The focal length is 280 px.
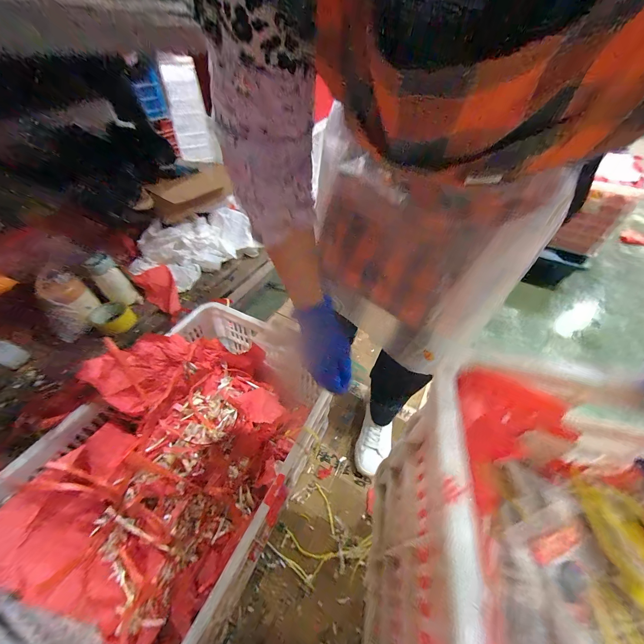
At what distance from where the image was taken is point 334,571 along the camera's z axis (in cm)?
62.1

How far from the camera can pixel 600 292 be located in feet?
5.415

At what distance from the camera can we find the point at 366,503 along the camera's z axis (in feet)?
2.353

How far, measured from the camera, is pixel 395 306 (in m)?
0.572

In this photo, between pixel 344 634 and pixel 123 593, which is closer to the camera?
pixel 123 593

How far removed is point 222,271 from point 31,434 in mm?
597

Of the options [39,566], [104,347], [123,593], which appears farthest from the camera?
[104,347]

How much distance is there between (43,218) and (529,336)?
1611 mm

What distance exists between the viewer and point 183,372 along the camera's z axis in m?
0.652

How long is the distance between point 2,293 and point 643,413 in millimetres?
980

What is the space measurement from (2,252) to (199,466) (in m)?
0.571

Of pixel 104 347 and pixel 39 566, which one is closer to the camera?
pixel 39 566

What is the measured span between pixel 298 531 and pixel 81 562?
421 millimetres

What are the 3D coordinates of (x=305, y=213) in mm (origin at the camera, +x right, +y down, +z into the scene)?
(-20, -133, 338)

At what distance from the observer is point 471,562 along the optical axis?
0.169m

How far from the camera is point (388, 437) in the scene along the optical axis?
0.797 m

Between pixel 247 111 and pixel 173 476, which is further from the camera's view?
pixel 173 476

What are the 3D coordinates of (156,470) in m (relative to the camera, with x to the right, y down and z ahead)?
(-0.346, 0.310, 0.577)

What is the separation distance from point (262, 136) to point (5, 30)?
53.0 cm

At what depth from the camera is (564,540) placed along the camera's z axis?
1.037 ft

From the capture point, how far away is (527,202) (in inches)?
14.23

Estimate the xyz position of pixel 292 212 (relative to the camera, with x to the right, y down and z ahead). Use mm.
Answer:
(-35, -128, 325)

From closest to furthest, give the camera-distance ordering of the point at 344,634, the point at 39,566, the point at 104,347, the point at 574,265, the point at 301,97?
the point at 301,97
the point at 39,566
the point at 344,634
the point at 104,347
the point at 574,265
